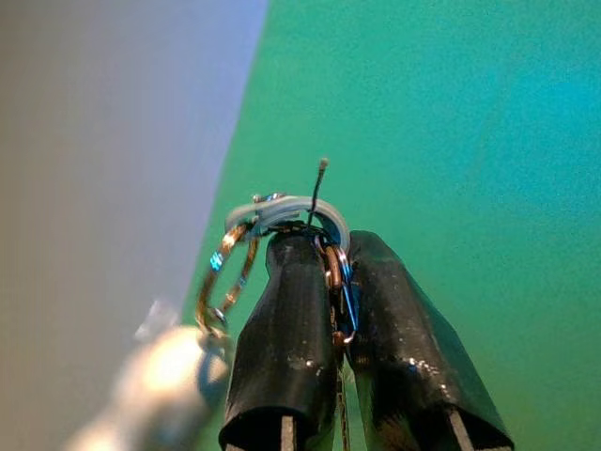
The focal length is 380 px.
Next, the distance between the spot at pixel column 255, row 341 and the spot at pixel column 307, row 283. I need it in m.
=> 0.014 m
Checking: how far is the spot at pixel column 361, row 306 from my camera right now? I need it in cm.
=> 7.0 cm
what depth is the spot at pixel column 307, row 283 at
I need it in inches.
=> 2.7 in
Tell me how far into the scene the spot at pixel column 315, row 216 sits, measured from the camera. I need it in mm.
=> 97 mm
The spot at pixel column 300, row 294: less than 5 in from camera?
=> yes
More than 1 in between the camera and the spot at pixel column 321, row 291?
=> yes
